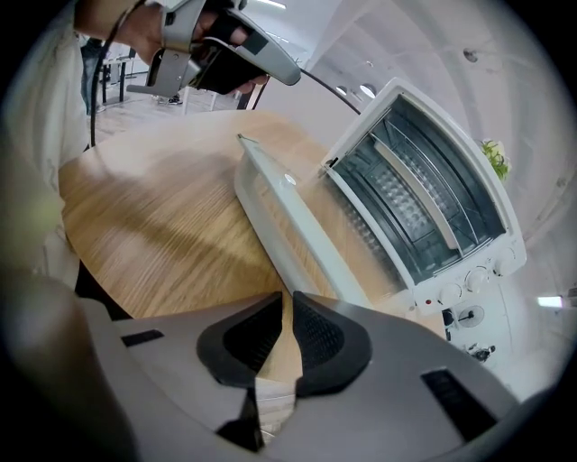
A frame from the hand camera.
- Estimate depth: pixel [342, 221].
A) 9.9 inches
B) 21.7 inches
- A) 9.9 inches
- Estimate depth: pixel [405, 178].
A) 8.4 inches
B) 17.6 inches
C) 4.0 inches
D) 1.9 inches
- A) 8.4 inches
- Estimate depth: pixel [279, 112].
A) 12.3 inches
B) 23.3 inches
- B) 23.3 inches
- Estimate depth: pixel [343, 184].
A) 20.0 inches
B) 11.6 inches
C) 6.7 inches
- B) 11.6 inches
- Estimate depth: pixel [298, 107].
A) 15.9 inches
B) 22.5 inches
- B) 22.5 inches
